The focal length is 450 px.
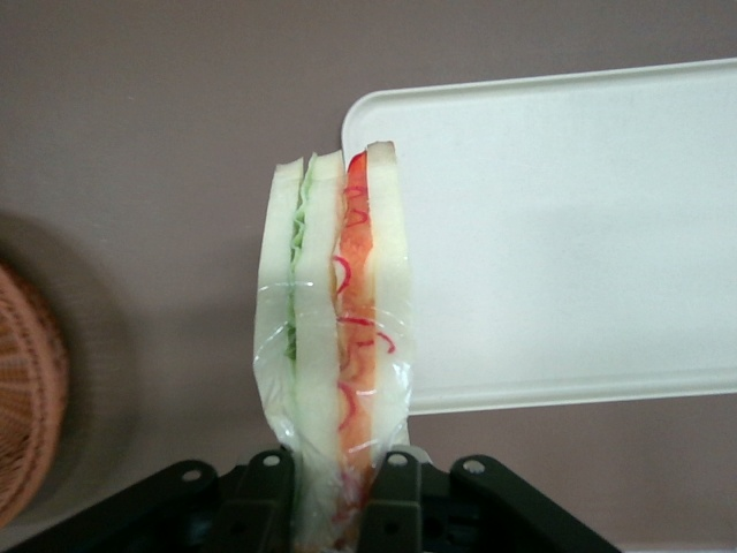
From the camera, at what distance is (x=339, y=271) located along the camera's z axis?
0.14 m

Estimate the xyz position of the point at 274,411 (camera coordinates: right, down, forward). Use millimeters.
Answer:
(-28, 38, 131)

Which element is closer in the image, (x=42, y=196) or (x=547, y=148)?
(x=547, y=148)

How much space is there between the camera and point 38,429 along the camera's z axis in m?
0.34

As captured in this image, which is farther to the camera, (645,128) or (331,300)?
(645,128)

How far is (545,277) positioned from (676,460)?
0.20 meters

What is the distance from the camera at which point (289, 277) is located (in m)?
0.14

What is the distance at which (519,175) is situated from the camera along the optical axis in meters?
0.36

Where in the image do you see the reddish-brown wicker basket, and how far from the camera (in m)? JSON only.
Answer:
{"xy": [22, 404], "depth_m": 0.387}

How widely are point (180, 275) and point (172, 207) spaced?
0.06 metres

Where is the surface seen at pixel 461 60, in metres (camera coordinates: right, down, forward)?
(0.071, -0.175, 0.351)

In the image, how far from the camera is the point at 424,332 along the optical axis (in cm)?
38.0

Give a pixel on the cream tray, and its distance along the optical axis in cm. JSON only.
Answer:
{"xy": [577, 230], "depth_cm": 36.2}

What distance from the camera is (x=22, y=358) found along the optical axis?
381 millimetres

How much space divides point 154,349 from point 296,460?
32.0 centimetres

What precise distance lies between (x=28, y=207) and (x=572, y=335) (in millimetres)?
476

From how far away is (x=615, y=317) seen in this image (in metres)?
0.37

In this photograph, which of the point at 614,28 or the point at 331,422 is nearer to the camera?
the point at 331,422

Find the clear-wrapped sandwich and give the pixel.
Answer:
[335, 311]

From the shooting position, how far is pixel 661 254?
1.187ft
